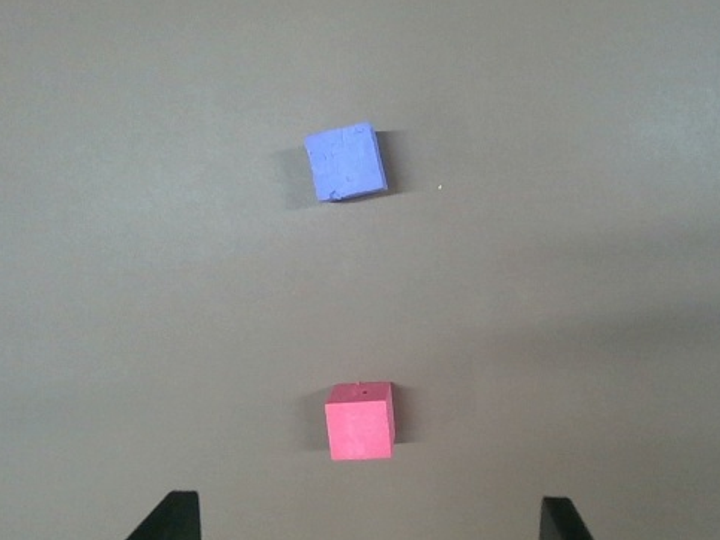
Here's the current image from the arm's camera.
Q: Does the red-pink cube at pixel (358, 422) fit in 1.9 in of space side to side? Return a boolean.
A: false
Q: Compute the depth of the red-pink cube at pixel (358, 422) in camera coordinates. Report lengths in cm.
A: 55.8 cm
